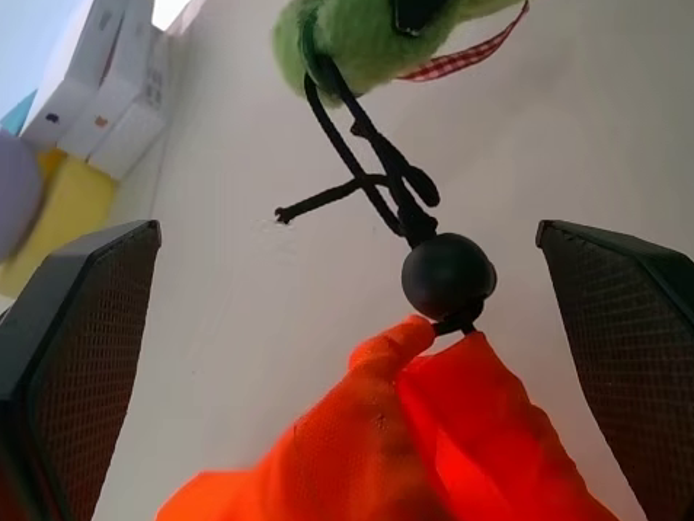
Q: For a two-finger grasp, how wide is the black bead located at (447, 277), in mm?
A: Maybe 18 mm.
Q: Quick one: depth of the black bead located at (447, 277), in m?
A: It's 0.116 m away.
